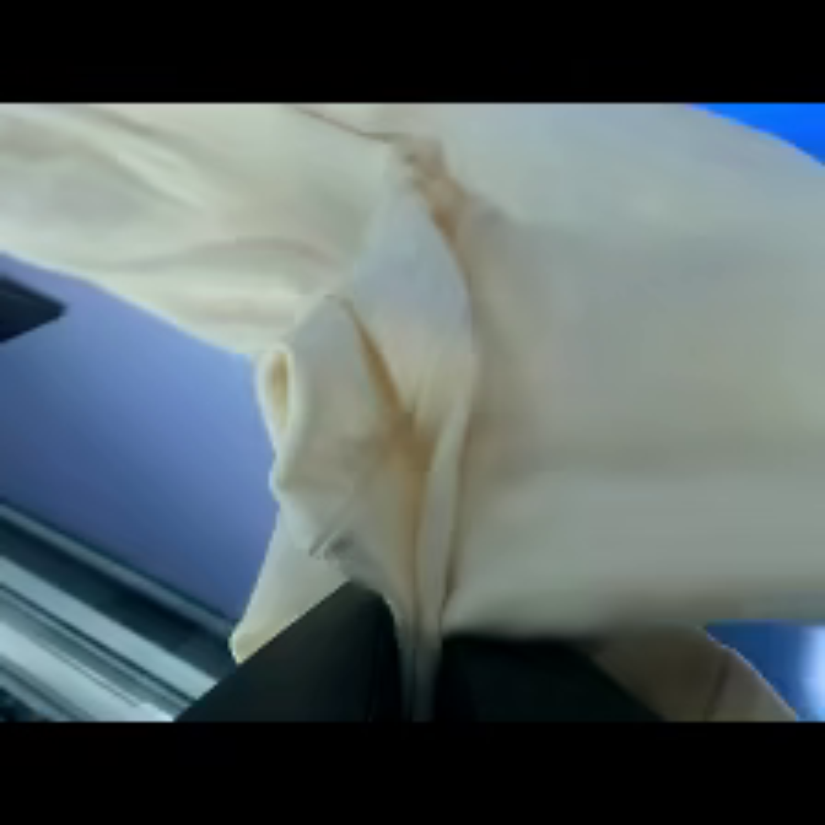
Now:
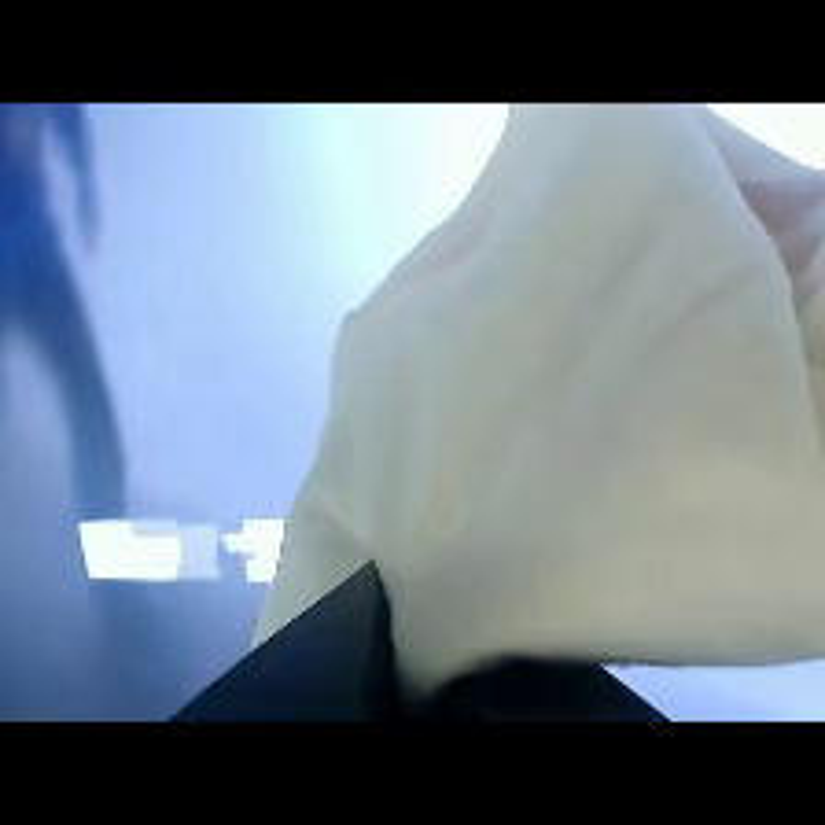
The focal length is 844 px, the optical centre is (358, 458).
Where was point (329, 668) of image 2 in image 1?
on the gripper
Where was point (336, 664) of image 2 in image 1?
on the gripper
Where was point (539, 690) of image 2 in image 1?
on the gripper
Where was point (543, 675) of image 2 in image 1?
on the gripper
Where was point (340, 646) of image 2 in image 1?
on the gripper
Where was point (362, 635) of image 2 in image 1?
on the gripper
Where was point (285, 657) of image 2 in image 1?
on the gripper
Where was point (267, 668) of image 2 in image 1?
on the gripper
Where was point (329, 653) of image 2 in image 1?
on the gripper
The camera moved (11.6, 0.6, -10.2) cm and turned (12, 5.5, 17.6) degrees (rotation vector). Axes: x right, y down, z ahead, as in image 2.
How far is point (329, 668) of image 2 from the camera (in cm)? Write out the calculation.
Match in image 1: it moves with the camera, so can't triangulate
Depth by eye ~ 11.3 cm
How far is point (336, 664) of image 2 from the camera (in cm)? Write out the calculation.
Match in image 1: it moves with the camera, so can't triangulate
Depth by eye ~ 11.4 cm
